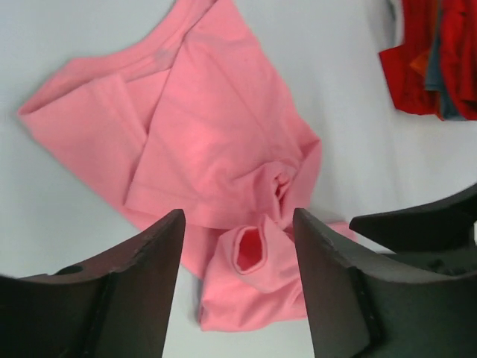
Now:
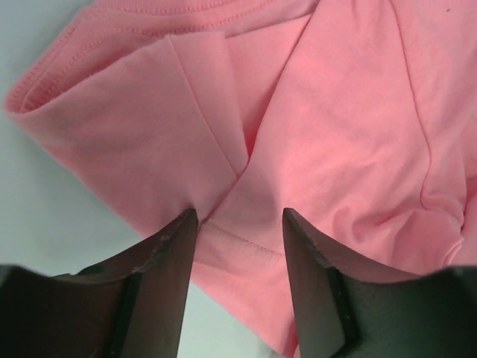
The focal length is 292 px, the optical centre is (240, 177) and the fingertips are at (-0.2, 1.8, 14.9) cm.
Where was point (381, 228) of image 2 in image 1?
[244, 176]
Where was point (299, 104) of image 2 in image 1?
[174, 110]
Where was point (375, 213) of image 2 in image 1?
[239, 170]
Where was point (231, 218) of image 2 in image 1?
[146, 176]
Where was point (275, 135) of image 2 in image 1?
[162, 126]
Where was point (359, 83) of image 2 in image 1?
[207, 98]
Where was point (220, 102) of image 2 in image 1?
[127, 111]
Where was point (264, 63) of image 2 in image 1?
[150, 92]
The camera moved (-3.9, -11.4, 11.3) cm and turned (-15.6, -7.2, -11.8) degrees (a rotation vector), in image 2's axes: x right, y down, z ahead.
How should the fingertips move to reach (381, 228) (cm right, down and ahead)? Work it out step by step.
Match in image 1: (244, 176)
Lens distortion: small
With the camera's turn undone = (244, 176) rotated by (15.6, 7.2, 11.8) degrees = (290, 99)
Shift in y = 99 - 228 = -129 px
Pixels from centre = 99 - 177 = -78 px
Depth = (focal length · move down - pixels from centre · move ahead) / shift = (292 · (-11.4) - (-78) · 11.3) / (-129) = (-3328.8 - (-881.4)) / (-129) = -2447.4 / (-129) = 19.0 cm
Right of the camera = (x - centre x) · depth / focal length = (381 - 240) · 19.0 / 292 = 9.2 cm
Down from the camera = (y - centre y) · depth / focal length = (228 - 177) · 19.0 / 292 = 3.3 cm
From the fingertips = (right, down, depth) - fingertips = (9.2, 3.3, 19.0) - (-0.2, 1.8, 14.9) = (9.4, 1.5, 4.1) cm
Is that point where the fingertips would close? no
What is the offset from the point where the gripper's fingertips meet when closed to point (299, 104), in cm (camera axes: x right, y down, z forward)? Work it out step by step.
Match in image 1: (174, 110)
Lens distortion: small
With the camera's turn undone = (174, 110) rotated by (15.6, 7.2, 11.8) degrees = (232, 11)
Shift in y = 11 - 104 = -93 px
Pixels from centre = 11 - 177 = -166 px
Depth = (focal length · move down - pixels from centre · move ahead) / shift = (292 · (-11.4) - (-166) · 11.3) / (-93) = (-3328.8 - (-1875.8)) / (-93) = -1453 / (-93) = 15.6 cm
Right of the camera = (x - centre x) · depth / focal length = (299 - 240) · 15.6 / 292 = 3.2 cm
Down from the camera = (y - centre y) · depth / focal length = (104 - 177) · 15.6 / 292 = -3.9 cm
From the fingertips = (right, down, depth) - fingertips = (3.2, -3.9, 15.6) - (-0.2, 1.8, 14.9) = (3.4, -5.7, 0.7) cm
Is that point where the fingertips would close? no
